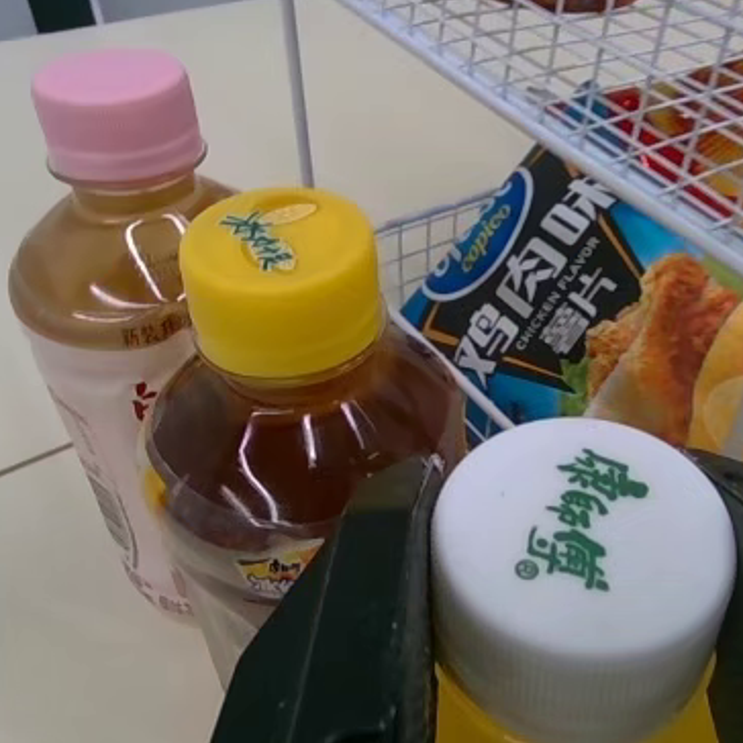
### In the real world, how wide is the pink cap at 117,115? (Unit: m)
0.029

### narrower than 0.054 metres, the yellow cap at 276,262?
yes

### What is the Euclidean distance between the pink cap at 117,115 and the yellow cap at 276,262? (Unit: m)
0.062

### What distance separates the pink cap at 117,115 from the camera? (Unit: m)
0.151

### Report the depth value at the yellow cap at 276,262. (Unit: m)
0.117

